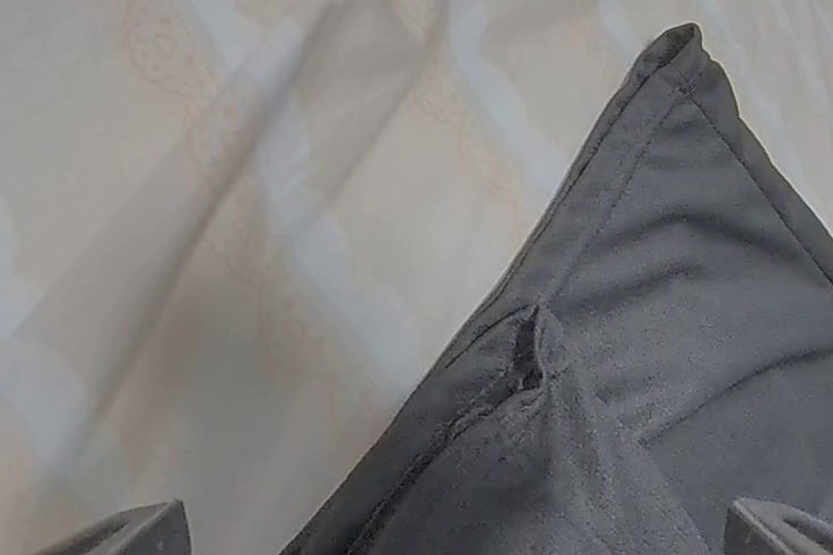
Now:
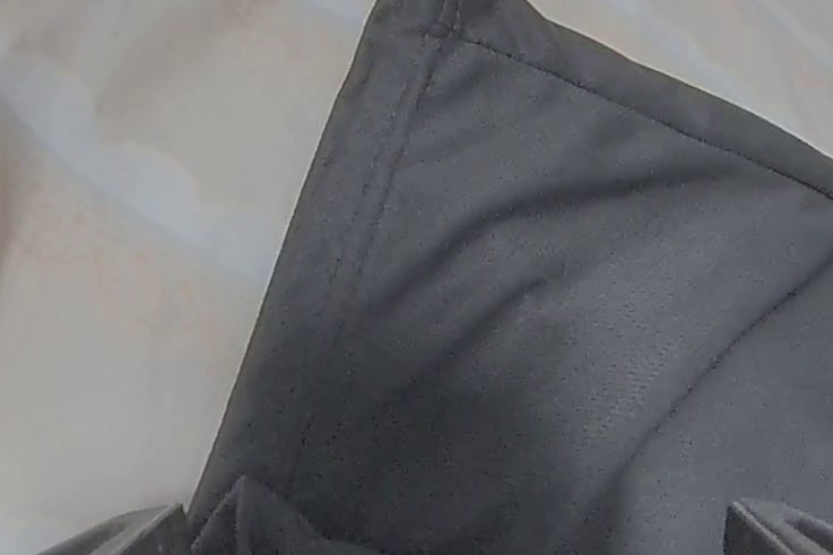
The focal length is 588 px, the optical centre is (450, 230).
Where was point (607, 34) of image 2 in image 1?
[755, 134]
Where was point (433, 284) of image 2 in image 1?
[640, 241]
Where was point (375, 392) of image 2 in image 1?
[597, 289]
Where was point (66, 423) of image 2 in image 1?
[417, 224]
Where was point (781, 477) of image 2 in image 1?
[770, 466]
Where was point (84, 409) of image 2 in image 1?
[431, 220]
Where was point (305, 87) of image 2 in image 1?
[596, 83]
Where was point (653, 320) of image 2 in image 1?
[739, 324]
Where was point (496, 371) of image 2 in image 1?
[657, 309]
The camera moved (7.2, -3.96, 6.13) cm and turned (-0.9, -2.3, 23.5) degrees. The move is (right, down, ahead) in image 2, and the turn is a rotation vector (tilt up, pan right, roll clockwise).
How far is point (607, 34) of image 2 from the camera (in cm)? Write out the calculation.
Match in image 1: (755, 134)
Lens distortion: too large to triangulate
Depth by eye ≈ 19.7 cm
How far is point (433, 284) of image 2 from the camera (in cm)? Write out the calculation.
Match in image 1: (640, 241)
Lens distortion: small
Corrected for the turn = (640, 241) rotated by (0.9, 2.3, -23.5) degrees = (652, 149)
Disparity in x = 652 − 433 = 219 px
Pixels from centre = 652 − 450 = 202 px
Depth = (focal length × move right − pixels from centre × move ahead) ÷ disparity = (588 × 7.2 − 202 × 6.13) ÷ 219 = (4233.6 − 1238.26) ÷ 219 = 2995.34 ÷ 219 = 13.7 cm
